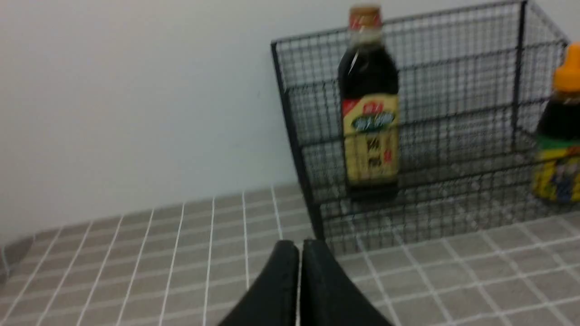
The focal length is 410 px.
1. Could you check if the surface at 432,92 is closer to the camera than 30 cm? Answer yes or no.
No
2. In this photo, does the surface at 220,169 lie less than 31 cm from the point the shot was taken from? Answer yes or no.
No
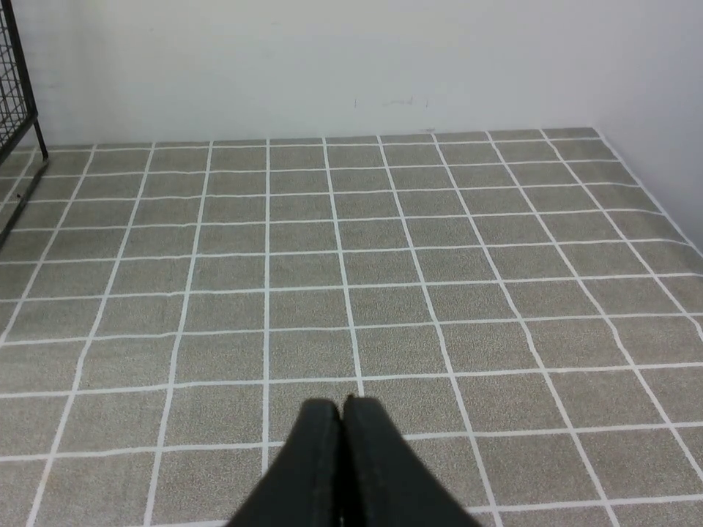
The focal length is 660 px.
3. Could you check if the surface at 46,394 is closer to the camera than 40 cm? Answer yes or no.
Yes
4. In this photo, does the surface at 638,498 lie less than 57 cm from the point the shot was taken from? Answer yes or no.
Yes
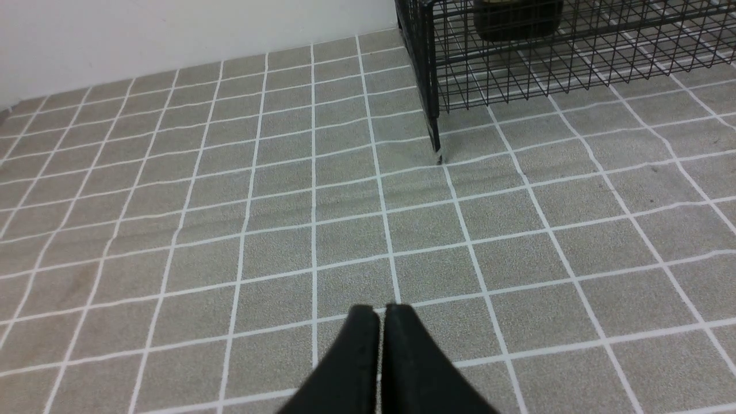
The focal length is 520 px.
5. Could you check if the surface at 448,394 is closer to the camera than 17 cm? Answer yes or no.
Yes
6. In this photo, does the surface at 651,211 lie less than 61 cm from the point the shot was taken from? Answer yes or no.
Yes
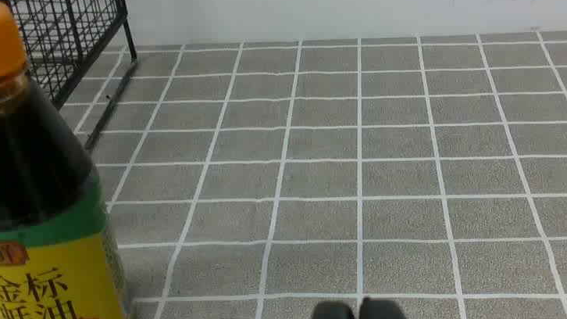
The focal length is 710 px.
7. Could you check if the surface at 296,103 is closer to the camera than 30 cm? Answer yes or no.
No
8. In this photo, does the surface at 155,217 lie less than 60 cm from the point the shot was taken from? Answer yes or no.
Yes
